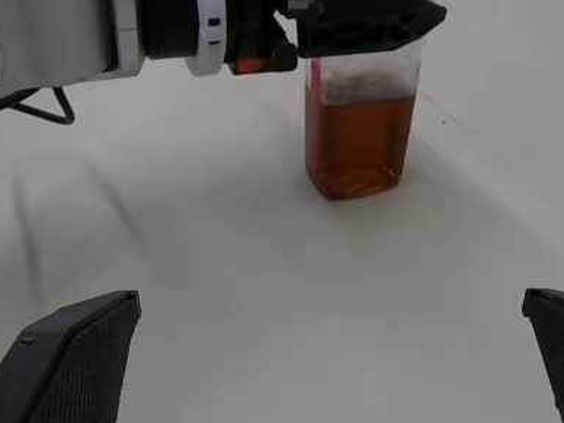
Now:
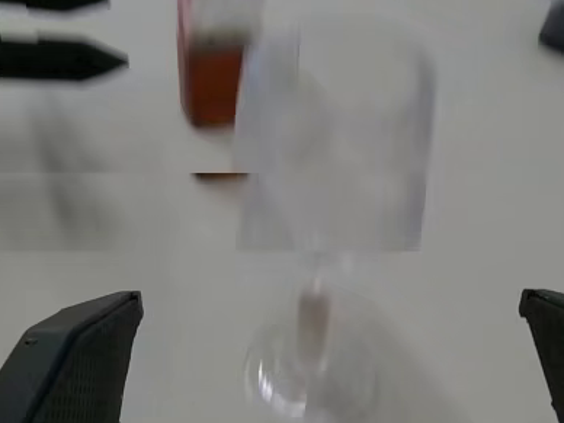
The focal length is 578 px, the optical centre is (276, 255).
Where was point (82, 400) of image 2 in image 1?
on the gripper
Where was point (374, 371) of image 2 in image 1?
out of view
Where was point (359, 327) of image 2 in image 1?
out of view
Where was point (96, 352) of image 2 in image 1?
on the gripper
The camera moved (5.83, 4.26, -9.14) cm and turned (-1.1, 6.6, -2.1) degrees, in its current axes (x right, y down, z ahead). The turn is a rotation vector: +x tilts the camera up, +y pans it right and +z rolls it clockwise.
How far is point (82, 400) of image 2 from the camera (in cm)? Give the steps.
Same point in image 1: it moves with the camera, so can't triangulate
Depth by eye ≈ 7.4 cm
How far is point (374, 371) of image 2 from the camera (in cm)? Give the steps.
Same point in image 1: out of view, so can't triangulate
Depth by eye ≈ 32.2 cm
